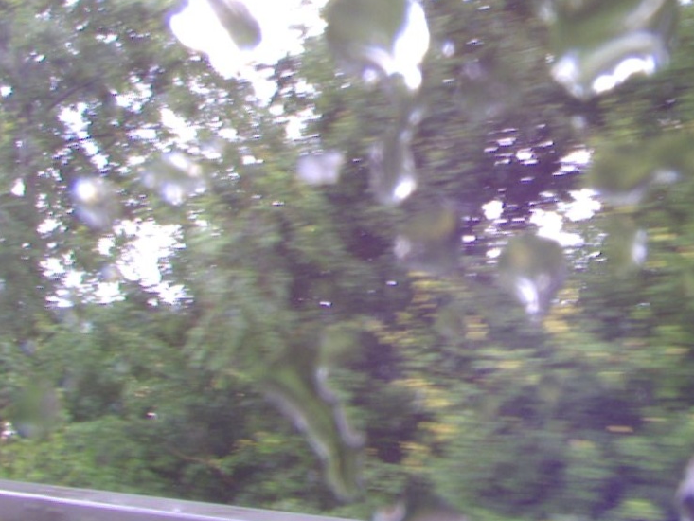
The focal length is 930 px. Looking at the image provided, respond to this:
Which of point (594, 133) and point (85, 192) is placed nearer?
point (594, 133)

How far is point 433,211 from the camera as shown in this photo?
5.90 m

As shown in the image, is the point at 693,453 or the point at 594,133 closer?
the point at 693,453

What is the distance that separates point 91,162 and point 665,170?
8892 millimetres

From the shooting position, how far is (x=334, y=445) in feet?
19.5

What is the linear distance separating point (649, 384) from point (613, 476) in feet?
1.51

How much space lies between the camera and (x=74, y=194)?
11.1m

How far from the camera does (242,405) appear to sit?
670 cm

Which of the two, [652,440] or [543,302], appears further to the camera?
[543,302]

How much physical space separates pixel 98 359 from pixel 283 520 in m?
1.98

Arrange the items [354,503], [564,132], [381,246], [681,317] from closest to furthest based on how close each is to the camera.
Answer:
[681,317] < [564,132] < [354,503] < [381,246]

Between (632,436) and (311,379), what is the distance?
2019 mm

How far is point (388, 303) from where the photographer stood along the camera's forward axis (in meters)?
6.29

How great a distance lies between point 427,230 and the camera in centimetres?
605

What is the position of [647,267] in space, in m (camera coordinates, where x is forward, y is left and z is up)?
(4.63, -1.53, -0.02)

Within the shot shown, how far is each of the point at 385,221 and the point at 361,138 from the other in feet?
1.94

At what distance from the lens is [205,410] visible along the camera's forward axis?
22.8ft

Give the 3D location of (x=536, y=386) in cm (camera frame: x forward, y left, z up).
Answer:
(418, -86, -55)

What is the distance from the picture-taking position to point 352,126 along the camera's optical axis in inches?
220

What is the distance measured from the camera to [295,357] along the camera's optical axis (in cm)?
645

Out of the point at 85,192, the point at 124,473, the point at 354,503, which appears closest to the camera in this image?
the point at 354,503

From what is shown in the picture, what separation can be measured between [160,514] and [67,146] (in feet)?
16.1

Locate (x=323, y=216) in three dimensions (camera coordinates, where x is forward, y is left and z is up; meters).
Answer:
(6.22, 0.14, 0.27)
